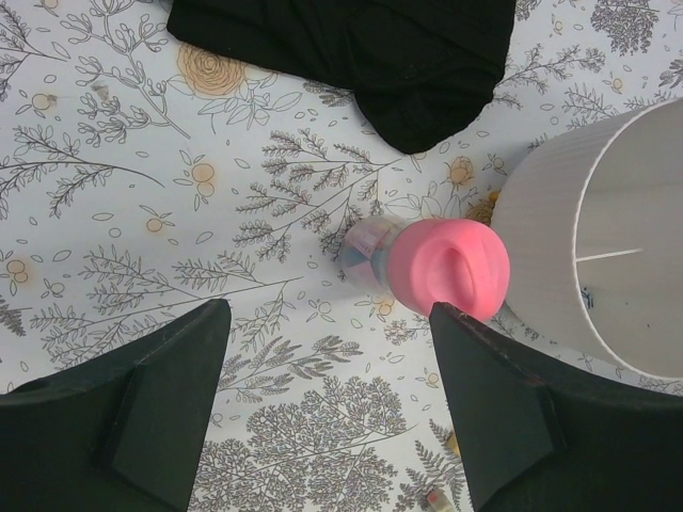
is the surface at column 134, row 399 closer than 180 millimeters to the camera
yes
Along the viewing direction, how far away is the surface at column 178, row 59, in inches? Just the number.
9.6
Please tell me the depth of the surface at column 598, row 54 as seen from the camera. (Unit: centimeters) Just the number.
30.5
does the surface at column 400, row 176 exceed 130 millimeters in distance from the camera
yes
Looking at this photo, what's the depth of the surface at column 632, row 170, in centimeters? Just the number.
24.1
